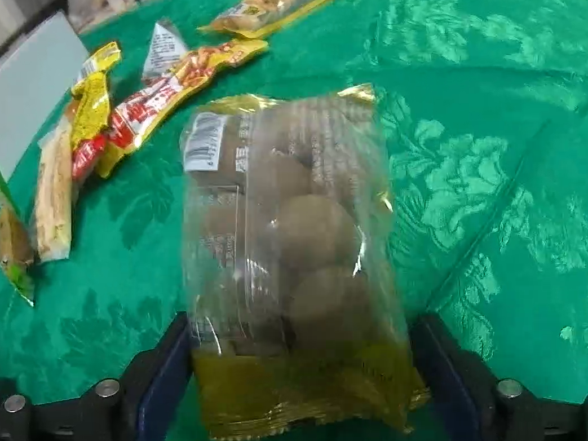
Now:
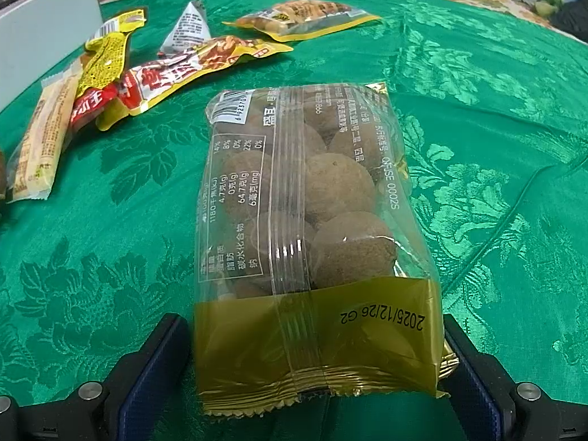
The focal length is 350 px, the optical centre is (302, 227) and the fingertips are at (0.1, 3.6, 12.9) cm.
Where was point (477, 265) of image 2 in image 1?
[474, 255]
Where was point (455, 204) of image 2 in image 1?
[448, 187]
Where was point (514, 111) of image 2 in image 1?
[510, 59]
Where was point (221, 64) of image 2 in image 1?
[200, 79]
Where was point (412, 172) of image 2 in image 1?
[400, 160]
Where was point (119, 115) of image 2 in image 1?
[115, 158]
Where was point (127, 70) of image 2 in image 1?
[113, 111]
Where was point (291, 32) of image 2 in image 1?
[266, 23]
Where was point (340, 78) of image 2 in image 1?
[321, 64]
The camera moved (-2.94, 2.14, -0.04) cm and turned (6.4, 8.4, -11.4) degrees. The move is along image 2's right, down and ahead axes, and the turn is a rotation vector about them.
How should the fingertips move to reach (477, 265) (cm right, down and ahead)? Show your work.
Same point in image 1: (474, 255)
Lens distortion: large, but it has little effect on this depth
With the camera's turn undone = (474, 255) rotated by (-6.4, -8.4, 11.4) degrees = (405, 319)
Parallax in x = 405 - 477 = -72 px
Pixels from centre = 405 - 302 = 103 px
Depth = (focal length * move right - pixels from centre * move ahead) / parallax = (350 * (-2.94) - 103 * (-0.04)) / (-72) = (-1029 - (-4.12)) / (-72) = -1024.88 / (-72) = 14.2 cm
Right of the camera ~ 7.8 cm
Down from the camera ~ 1.7 cm
Offset = (right, down, depth) - fingertips = (7.8, 1.7, 14.2) - (0.1, 3.6, 12.9) = (7.7, -1.9, 1.3) cm
If I closed now, would that point be between the fingertips? no
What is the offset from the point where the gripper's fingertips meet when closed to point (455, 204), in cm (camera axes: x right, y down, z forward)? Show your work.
Same point in image 1: (448, 187)
Lens distortion: small
With the camera's turn undone = (448, 187) rotated by (-6.4, -8.4, 11.4) degrees = (392, 250)
Parallax in x = 392 - 455 = -63 px
Pixels from centre = 392 - 302 = 90 px
Depth = (focal length * move right - pixels from centre * move ahead) / parallax = (350 * (-2.94) - 90 * (-0.04)) / (-63) = (-1029 - (-3.6)) / (-63) = -1025.4 / (-63) = 16.3 cm
Right of the camera ~ 7.6 cm
Down from the camera ~ -1.1 cm
Offset = (right, down, depth) - fingertips = (7.6, -1.1, 16.3) - (0.1, 3.6, 12.9) = (7.5, -4.7, 3.4) cm
If I closed now, would that point be between the fingertips? no
